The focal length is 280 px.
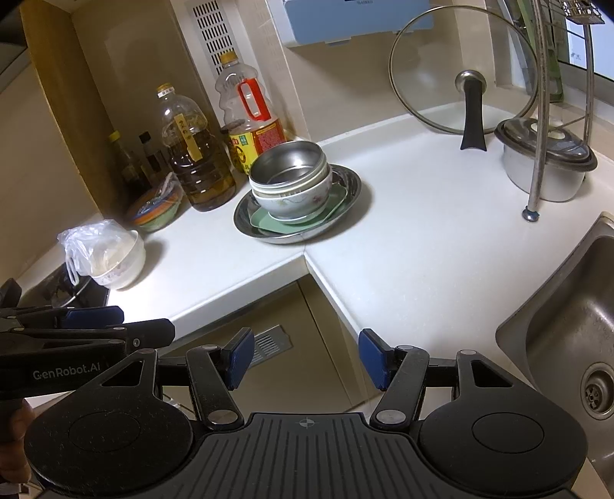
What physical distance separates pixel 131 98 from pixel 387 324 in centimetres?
84.2

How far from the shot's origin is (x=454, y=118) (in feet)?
2.12

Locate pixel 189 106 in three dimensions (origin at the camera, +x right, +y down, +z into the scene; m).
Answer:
(-0.224, -0.316, 0.482)

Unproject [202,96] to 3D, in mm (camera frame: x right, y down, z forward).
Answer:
(-269, -458, 656)

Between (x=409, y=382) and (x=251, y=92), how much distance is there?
23.35 inches

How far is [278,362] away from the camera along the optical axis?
591 millimetres

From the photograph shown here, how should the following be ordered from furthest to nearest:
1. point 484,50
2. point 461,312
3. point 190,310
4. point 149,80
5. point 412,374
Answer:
point 149,80
point 484,50
point 190,310
point 461,312
point 412,374

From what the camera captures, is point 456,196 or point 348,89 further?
point 348,89

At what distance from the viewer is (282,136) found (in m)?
0.59

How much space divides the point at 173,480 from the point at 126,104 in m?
0.89

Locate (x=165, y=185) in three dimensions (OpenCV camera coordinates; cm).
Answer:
(-33.6, -19.5, 63.7)

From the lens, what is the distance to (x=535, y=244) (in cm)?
32.3

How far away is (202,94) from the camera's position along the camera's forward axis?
25.58 inches

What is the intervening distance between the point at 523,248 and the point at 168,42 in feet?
3.07

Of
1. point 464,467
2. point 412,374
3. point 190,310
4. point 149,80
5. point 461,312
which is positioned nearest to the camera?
point 464,467

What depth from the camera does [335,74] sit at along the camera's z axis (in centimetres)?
49.6

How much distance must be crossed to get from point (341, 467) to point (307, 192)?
14.84 inches

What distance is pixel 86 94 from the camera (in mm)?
497

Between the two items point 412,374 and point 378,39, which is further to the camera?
point 378,39

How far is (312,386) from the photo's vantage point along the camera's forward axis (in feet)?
2.38

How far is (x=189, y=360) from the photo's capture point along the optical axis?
0.08 m

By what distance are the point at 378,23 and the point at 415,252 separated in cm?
43.1
